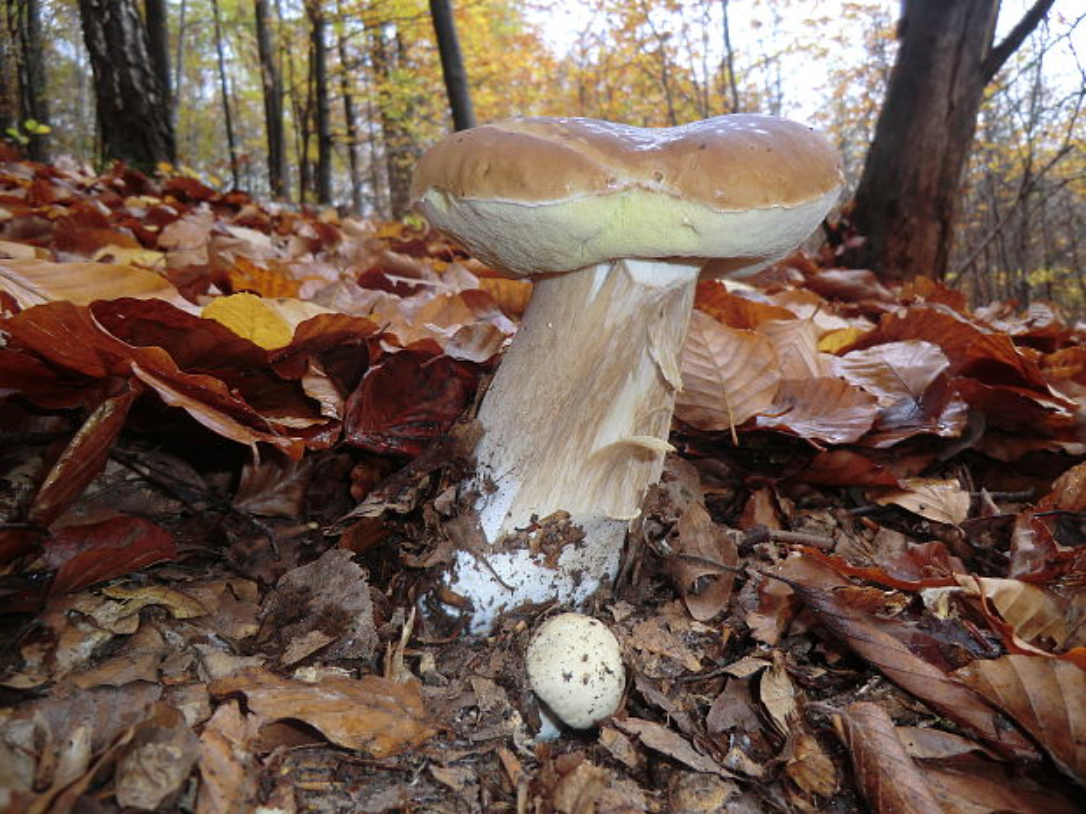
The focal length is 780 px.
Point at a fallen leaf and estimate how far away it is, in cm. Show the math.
Location: (902, 660)
Endpoints: (787, 569), (1036, 758)
Size in the image = √((1036 − 787)² + (758 − 569)²) = 313 px
Actual size ≈ 9.1 cm
Distance = focal length × actual size / size in the image = 780 × 9.1 / 313 = 22.7 cm
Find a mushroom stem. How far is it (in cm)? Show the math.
Location: (577, 431)
Endpoints: (486, 627), (640, 263)
Size in the image = √((640 − 486)² + (627 − 263)²) = 395 px
Actual size ≈ 13.1 cm
Distance = focal length × actual size / size in the image = 780 × 13.1 / 395 = 25.9 cm
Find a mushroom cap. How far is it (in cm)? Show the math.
Location: (629, 191)
Endpoints: (412, 195), (839, 188)
Size in the image = √((839 − 412)² + (195 − 188)²) = 427 px
Actual size ≈ 11.8 cm
Distance = focal length × actual size / size in the image = 780 × 11.8 / 427 = 21.6 cm
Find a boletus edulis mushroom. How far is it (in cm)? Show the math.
Location: (601, 312)
Endpoints: (482, 631), (668, 130)
Size in the image = √((668 − 482)² + (631 − 130)²) = 534 px
Actual size ≈ 16.9 cm
Distance = focal length × actual size / size in the image = 780 × 16.9 / 534 = 24.7 cm
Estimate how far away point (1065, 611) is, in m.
0.243
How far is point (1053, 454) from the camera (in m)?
0.339
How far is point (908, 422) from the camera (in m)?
0.327
